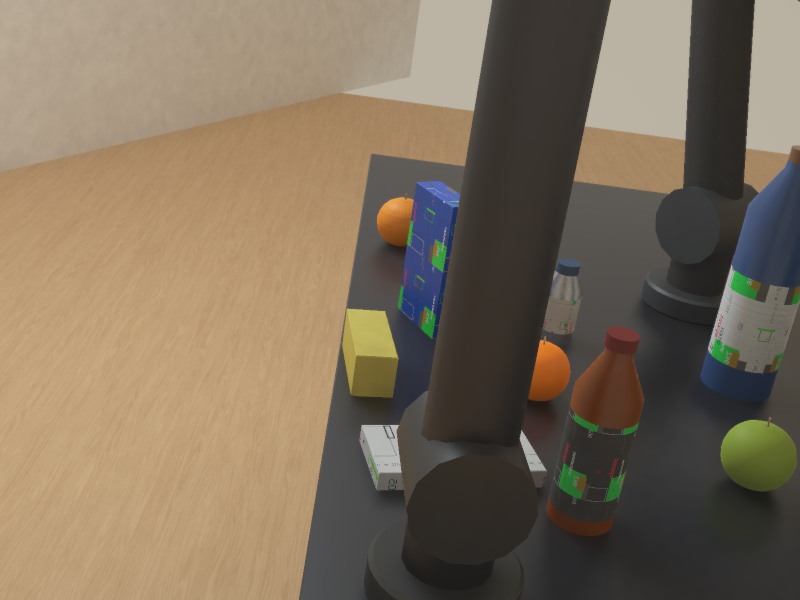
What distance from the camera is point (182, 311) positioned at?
289.2cm

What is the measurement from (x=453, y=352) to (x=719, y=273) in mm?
855

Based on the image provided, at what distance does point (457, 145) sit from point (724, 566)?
4.149 metres

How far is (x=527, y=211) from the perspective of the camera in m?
0.694

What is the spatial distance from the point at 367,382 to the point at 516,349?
43.5cm

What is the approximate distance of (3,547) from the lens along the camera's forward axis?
188.5cm

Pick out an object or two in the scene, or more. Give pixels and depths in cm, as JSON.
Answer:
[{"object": "block", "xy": [369, 354], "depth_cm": 114.4}, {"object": "bottle", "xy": [598, 439], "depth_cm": 93.2}]

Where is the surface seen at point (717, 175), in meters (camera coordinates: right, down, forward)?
(0.443, -0.174, 1.440)

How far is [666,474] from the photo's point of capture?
3.589 feet

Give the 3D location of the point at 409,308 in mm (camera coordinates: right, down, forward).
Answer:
(13, 11, 1369)

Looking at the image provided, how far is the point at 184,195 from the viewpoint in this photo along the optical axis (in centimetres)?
378.9

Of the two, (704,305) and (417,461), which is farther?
(704,305)

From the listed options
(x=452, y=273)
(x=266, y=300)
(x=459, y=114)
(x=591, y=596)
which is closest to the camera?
(x=452, y=273)

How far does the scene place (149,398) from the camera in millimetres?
2436

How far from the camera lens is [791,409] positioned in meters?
1.276

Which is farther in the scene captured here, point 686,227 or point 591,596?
point 686,227

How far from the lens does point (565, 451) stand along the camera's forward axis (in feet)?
3.150

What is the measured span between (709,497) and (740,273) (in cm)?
30.8
